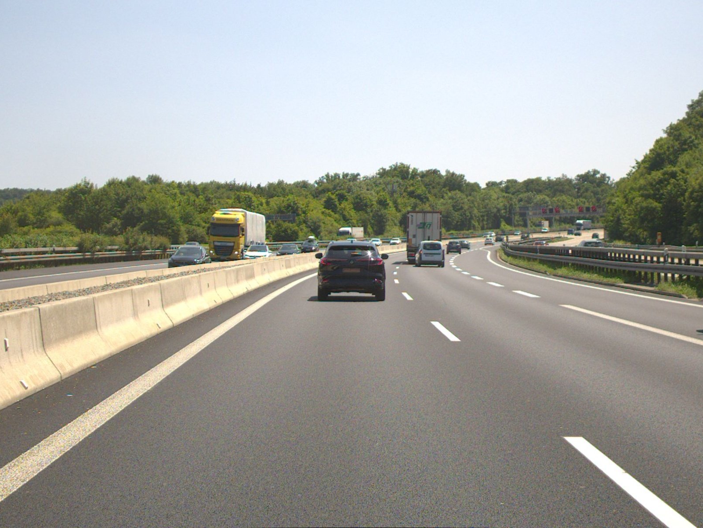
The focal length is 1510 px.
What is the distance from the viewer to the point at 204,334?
974 inches

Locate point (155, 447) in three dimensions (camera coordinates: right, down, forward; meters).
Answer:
(-1.46, 1.36, 11.27)

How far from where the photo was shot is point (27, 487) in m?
9.42

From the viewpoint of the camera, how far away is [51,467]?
33.6ft

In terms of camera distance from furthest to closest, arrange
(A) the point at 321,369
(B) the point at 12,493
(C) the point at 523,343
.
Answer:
(C) the point at 523,343
(A) the point at 321,369
(B) the point at 12,493

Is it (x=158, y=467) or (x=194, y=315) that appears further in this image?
(x=194, y=315)

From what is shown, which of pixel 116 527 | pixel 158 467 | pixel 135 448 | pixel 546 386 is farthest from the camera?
pixel 546 386

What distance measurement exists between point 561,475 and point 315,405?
4.53 m

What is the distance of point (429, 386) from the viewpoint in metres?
16.2

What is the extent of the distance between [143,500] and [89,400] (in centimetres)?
558

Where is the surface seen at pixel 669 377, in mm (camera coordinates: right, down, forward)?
(3727, 1314, 17606)

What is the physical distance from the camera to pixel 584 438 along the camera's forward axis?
12.0m

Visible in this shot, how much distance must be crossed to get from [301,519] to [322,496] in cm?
70

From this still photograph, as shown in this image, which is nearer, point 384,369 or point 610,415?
point 610,415

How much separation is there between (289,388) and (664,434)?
185 inches

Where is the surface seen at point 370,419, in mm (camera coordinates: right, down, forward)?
(161, 1347, 13109)

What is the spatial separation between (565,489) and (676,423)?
3840 mm

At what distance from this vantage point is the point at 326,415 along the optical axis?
1351cm

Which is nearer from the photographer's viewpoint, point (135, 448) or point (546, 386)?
point (135, 448)

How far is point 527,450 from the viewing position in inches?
444

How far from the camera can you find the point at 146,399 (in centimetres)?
1467

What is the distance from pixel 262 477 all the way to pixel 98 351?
8.88 m

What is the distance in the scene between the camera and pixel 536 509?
28.5ft
